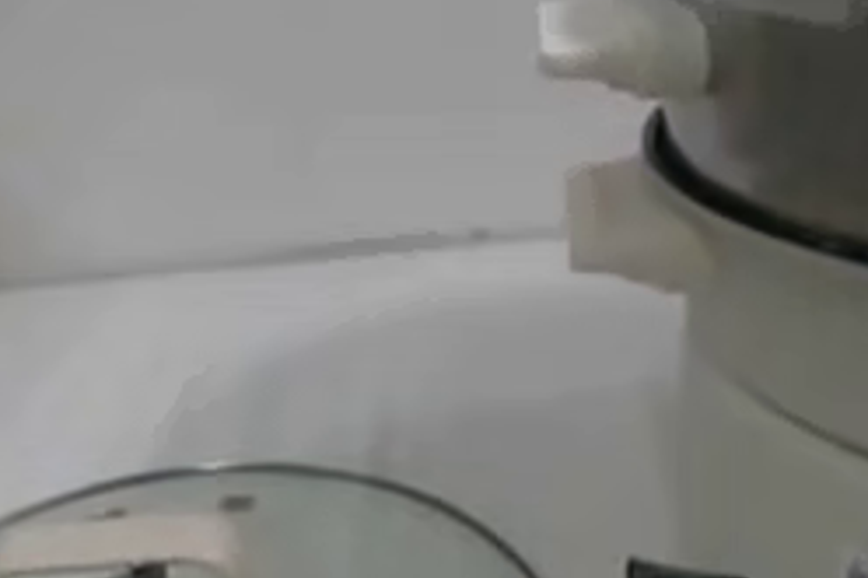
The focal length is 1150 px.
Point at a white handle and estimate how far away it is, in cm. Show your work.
Location: (621, 33)
Edge pixels: (540, 36), (705, 36)
Size in the image = 705 − 540 = 165 px
Real size ≈ 4.6 cm
Depth = focal length × real size ÷ size in the image = 1150 × 4.6 ÷ 165 = 32.1 cm
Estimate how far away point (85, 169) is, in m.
0.716
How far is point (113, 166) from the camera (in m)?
0.714
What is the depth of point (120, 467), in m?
0.517
